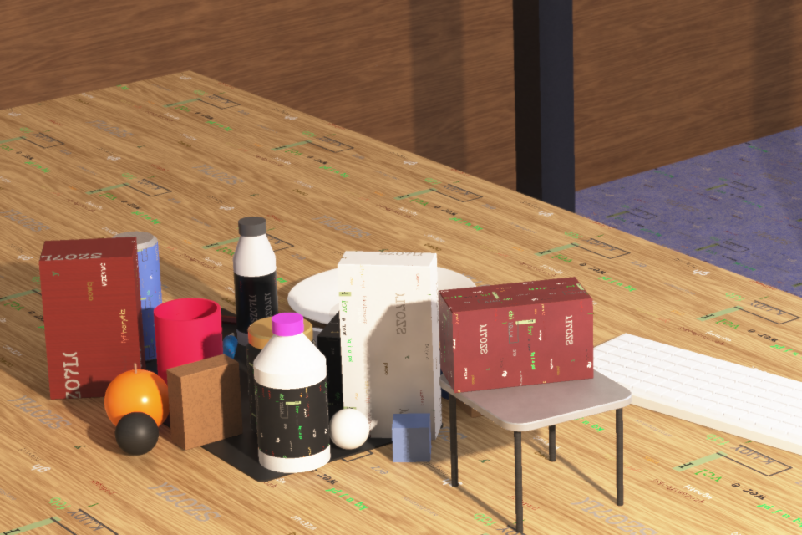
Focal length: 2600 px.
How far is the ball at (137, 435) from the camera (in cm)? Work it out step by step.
True size ≈ 4.2 cm
Opposite edges: (137, 411), (137, 455)
Apparent size = 455 − 411 = 44 px
Depth = focal length × true size ÷ apparent size = 2600 × 4.2 ÷ 44 = 248.2 cm
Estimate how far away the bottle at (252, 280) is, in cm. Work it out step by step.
True size ≈ 4.5 cm
Opposite edges: (233, 282), (275, 279)
Apparent size = √((275 − 233)² + (282 − 279)²) = 42 px
Depth = focal length × true size ÷ apparent size = 2600 × 4.5 ÷ 42 = 278.6 cm
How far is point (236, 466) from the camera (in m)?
2.513
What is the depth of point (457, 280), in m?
2.934
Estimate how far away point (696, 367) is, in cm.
267.4
